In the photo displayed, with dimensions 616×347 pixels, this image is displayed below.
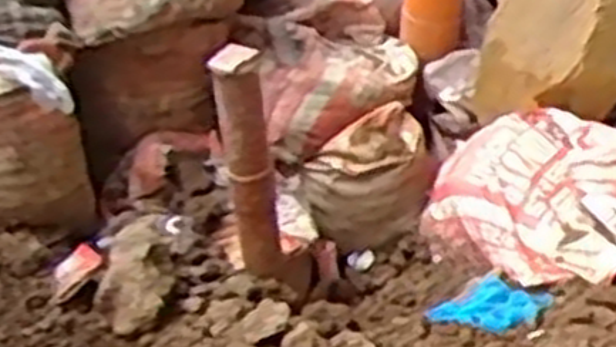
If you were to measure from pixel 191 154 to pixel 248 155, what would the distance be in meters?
0.373

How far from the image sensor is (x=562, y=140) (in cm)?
179.4

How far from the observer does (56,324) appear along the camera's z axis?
1371mm

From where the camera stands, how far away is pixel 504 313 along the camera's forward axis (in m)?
1.477

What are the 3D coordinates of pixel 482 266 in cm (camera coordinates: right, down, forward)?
(27.2, 14.5, 166.9)

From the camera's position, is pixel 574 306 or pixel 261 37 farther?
pixel 261 37

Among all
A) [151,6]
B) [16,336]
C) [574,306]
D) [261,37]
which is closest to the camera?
[16,336]

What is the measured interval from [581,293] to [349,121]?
48.1cm

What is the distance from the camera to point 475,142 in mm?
1833

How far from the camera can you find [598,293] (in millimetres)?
1586

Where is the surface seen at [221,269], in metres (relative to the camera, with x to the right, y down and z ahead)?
(-0.121, 0.135, 1.556)

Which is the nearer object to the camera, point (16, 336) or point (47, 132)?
point (16, 336)

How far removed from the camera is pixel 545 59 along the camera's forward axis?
6.013ft

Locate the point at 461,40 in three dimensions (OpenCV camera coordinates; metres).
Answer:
(0.302, -0.261, 2.091)

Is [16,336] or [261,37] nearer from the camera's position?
[16,336]

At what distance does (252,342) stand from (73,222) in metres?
0.442

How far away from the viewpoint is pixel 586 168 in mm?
1741

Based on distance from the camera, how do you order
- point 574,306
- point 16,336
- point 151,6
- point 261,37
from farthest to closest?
point 261,37, point 151,6, point 574,306, point 16,336

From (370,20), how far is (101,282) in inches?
34.79

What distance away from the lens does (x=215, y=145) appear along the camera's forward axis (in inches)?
70.69

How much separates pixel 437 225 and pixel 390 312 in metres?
0.215

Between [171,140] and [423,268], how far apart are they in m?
0.457

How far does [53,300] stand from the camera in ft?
4.593
